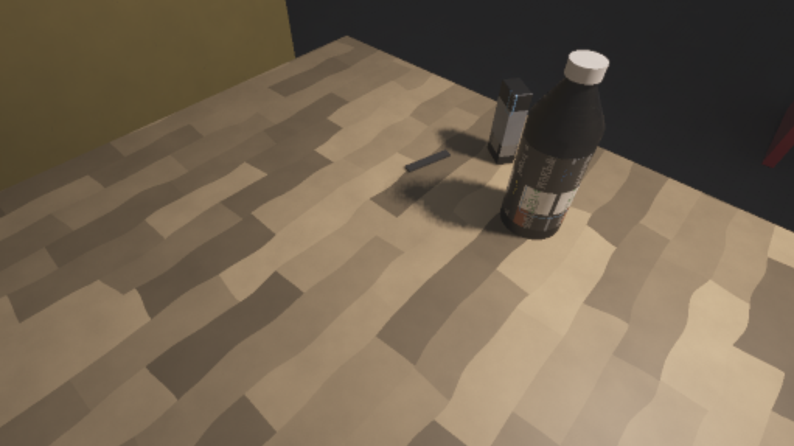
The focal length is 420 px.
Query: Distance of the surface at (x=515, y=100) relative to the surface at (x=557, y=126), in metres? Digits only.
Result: 0.119
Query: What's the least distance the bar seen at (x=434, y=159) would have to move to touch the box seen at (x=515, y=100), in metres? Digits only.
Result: 0.051
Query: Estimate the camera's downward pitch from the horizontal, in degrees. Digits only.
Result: 48
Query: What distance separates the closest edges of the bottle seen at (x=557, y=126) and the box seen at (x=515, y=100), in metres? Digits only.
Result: 0.057
